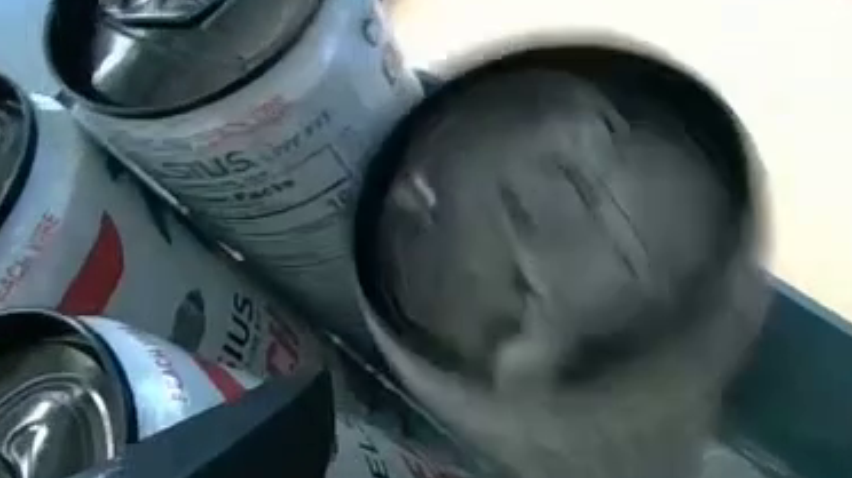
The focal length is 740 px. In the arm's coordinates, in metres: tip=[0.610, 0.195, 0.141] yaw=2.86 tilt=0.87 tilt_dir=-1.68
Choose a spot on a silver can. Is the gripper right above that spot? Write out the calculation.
Silver can: pixel (557, 293)
Spot straight below the gripper: (576, 406)
Gap right in the image ≈ -0.001 m
Gap up in the image ≈ 0.011 m
Image right, in the arm's axes = (cos(yaw), sin(yaw)) = (cos(2.86), sin(2.86)) = (-0.961, 0.278)
Image up, in the arm's axes = (-sin(yaw), cos(yaw)) = (-0.278, -0.961)
Move = gap right * image right + gap up * image up = -0.001 * (-0.961, 0.278) + 0.011 * (-0.278, -0.961) = (-0.002, -0.011) m
Target = tip + move = (0.610, 0.195) + (-0.002, -0.011) = (0.608, 0.184) m
Length of the move = sqrt((-0.002)^2 + (-0.011)^2) = 0.011 m
Lined up (within 0.02 m)? 0.011 < 0.02, so yes
